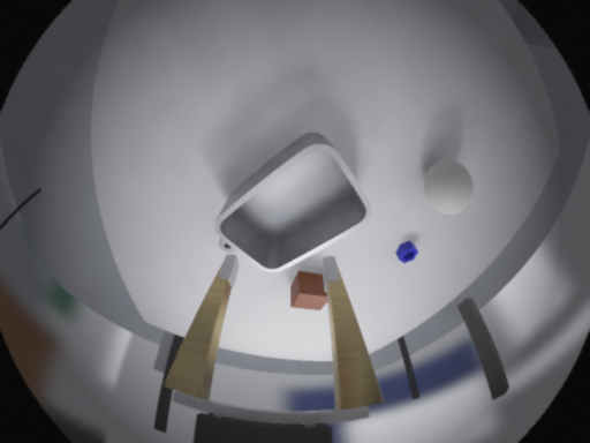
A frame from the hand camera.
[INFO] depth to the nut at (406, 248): 11 inches
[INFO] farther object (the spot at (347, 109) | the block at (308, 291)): the block at (308, 291)
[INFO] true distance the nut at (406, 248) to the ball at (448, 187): 5 inches
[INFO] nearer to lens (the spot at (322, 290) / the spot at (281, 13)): the spot at (281, 13)
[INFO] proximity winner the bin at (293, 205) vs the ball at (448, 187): the ball
